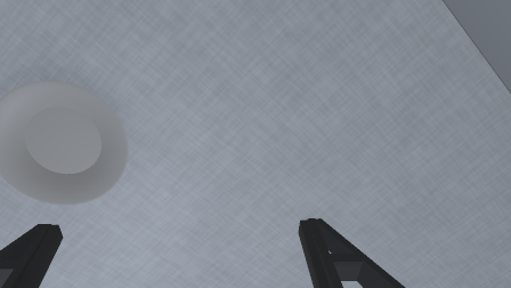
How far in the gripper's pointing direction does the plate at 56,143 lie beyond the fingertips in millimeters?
About 220 millimeters.
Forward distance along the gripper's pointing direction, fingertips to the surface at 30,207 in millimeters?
Around 208 millimeters to go.
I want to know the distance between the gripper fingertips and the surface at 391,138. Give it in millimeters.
351 millimeters from the fingertips.
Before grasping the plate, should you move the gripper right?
Nope.
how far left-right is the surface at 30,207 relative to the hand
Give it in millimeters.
206 millimeters left.
